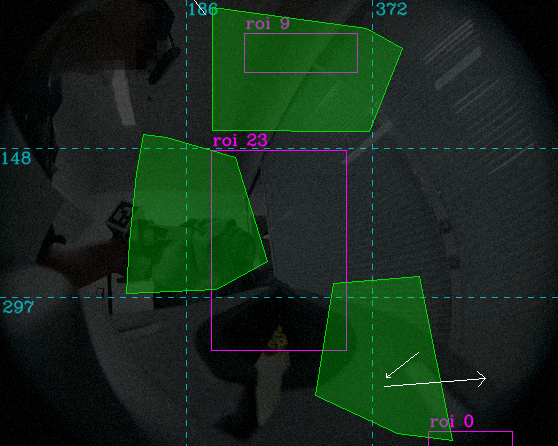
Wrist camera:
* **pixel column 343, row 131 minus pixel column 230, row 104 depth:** -106 cm
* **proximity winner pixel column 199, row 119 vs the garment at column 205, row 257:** the garment at column 205, row 257
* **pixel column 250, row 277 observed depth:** 23 cm
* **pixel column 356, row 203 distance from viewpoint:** 50 cm
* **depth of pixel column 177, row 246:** 18 cm
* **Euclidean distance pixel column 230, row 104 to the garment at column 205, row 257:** 242 cm
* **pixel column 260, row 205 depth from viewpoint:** 254 cm
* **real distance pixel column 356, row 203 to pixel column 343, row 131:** 36 cm
